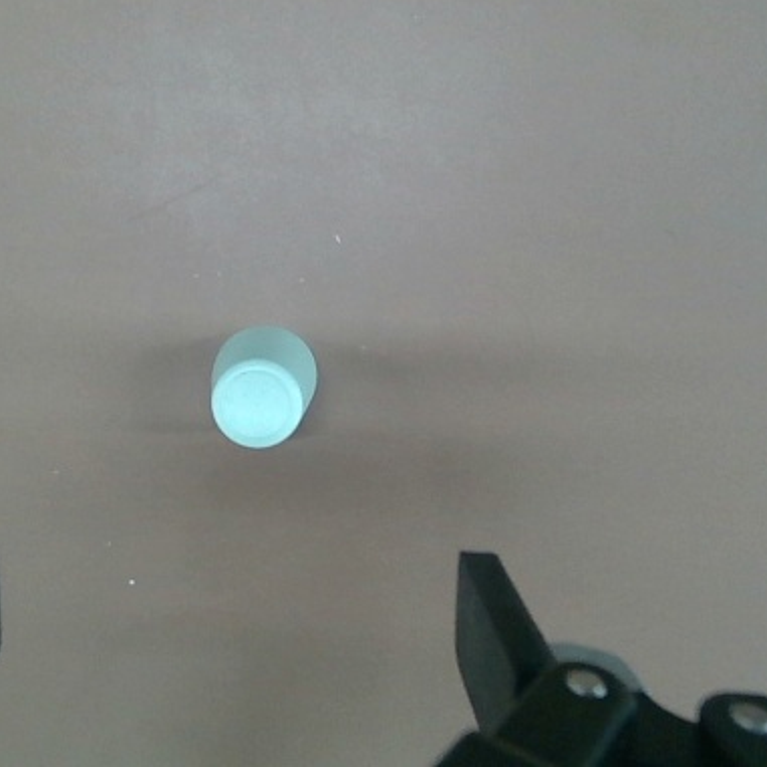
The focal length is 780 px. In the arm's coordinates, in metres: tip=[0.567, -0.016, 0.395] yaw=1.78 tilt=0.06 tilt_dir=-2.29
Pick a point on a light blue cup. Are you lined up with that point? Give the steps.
Light blue cup: pixel (266, 369)
Spot straight below the gripper: (286, 335)
Offset right in the image: about -0.011 m
Offset up in the image: about -0.012 m
Image right, in the arm's axes = (cos(yaw), sin(yaw)) = (cos(1.78), sin(1.78)) = (-0.208, 0.978)
Image up, in the arm's axes = (-sin(yaw), cos(yaw)) = (-0.978, -0.208)
Move = offset right * image right + offset up * image up = -0.011 * (-0.208, 0.978) + (-0.012) * (-0.978, -0.208) = (0.014, -0.008) m
New position = tip + move = (0.567, -0.016) + (0.014, -0.008) = (0.581, -0.024) m
Length of the move = sqrt(0.014^2 + (-0.008)^2) = 0.016 m
Lined up (within 0.02 m)? 0.016 < 0.02, so yes
